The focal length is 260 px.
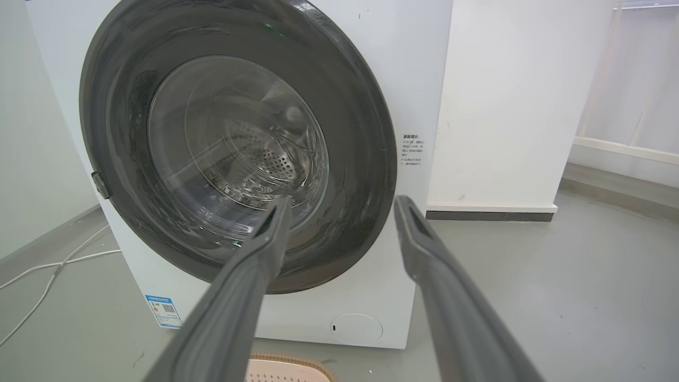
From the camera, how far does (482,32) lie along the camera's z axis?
806 mm

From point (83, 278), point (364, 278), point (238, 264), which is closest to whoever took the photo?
point (238, 264)

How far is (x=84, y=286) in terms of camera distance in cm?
86.1

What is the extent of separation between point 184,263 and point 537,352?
79.8 centimetres

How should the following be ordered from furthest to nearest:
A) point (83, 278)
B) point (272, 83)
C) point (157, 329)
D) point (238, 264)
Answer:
point (83, 278) → point (157, 329) → point (272, 83) → point (238, 264)

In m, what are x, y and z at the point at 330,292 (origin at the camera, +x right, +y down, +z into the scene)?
(-0.012, 0.216, 0.539)

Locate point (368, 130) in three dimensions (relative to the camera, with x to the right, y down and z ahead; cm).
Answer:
(4.2, -7.5, 34.4)

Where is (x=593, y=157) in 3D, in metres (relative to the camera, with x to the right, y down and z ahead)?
(1.405, -0.162, 1.380)

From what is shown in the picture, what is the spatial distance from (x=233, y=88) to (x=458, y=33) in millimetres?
752

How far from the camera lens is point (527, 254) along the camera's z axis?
0.895 metres

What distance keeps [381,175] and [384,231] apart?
5.17 inches

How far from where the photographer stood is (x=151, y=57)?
35.7cm

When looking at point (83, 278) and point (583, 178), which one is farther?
point (583, 178)

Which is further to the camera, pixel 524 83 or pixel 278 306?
pixel 524 83

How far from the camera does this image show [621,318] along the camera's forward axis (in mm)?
648

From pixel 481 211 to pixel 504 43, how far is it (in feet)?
2.007

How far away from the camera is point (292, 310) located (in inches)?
22.69

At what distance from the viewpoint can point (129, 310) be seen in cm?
76.4

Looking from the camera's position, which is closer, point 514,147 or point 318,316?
point 318,316

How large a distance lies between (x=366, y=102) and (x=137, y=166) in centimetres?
39.5

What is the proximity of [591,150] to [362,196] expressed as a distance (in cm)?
169.4

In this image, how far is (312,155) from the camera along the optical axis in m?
0.438

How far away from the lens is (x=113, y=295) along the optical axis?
82.3 cm
